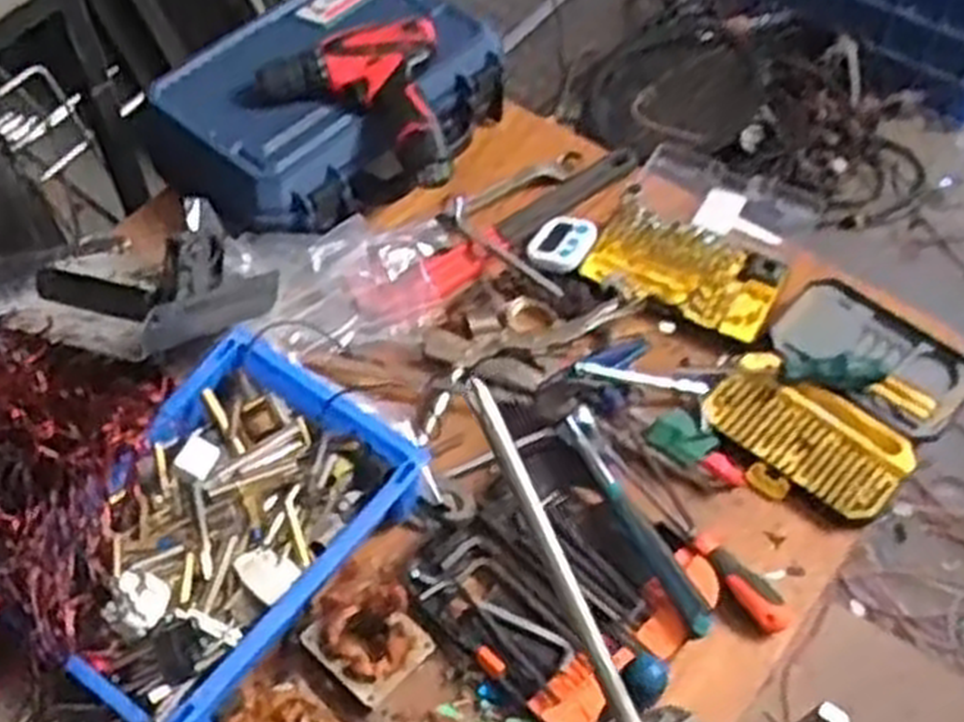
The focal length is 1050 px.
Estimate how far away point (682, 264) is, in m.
1.045
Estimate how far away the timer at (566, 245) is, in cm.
108.3
